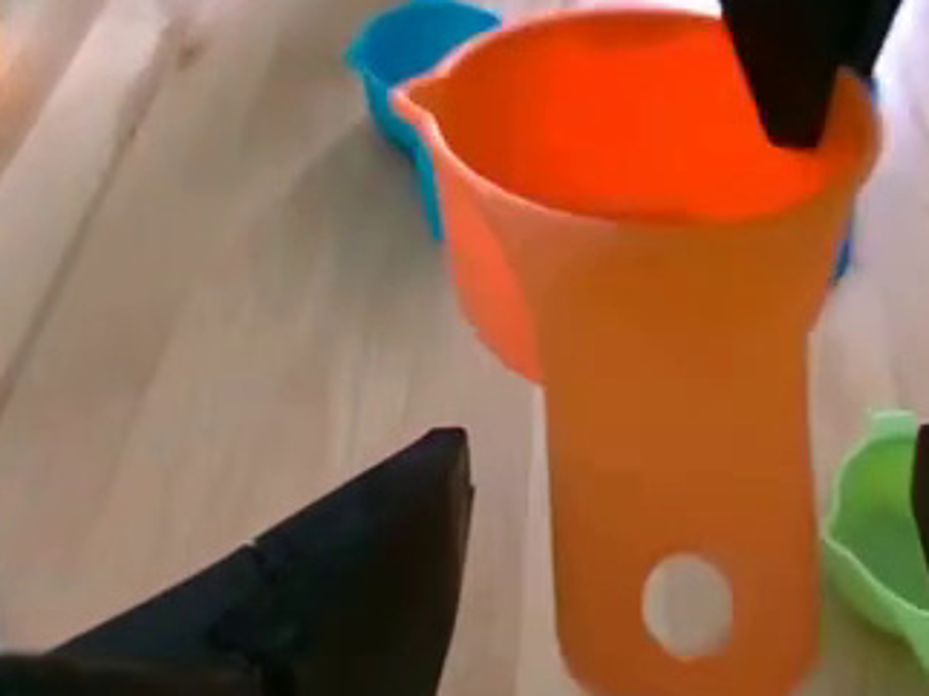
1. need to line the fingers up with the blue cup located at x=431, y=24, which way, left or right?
Left, I think.
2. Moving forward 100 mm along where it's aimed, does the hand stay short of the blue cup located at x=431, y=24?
Yes
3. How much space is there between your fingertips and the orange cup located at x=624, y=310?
About 21 mm straight-line.
